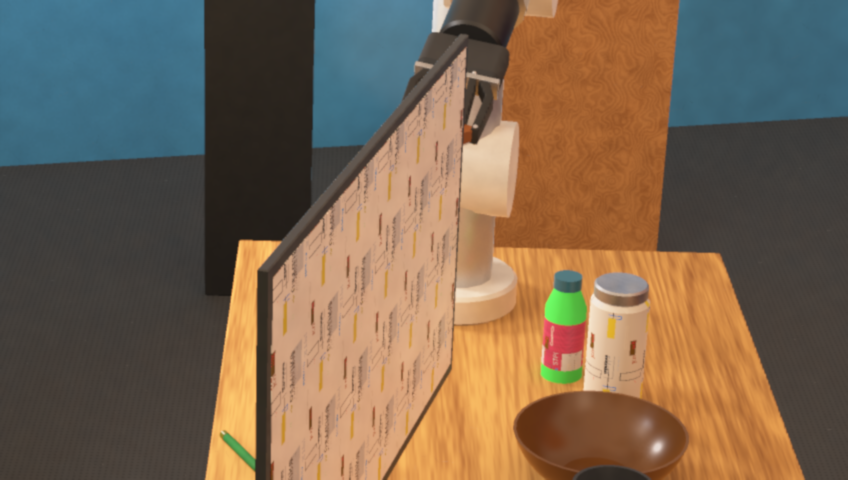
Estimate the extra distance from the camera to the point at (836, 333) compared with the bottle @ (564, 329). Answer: roughly 2.33m
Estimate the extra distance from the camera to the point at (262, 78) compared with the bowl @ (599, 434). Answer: roughly 2.29m
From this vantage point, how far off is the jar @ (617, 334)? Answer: roughly 2.12m
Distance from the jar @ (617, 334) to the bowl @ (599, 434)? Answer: roughly 0.10m
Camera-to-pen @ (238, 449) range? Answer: roughly 2.06m
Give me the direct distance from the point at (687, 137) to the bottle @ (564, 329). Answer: roughly 3.46m
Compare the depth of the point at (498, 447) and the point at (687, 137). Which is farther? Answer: the point at (687, 137)
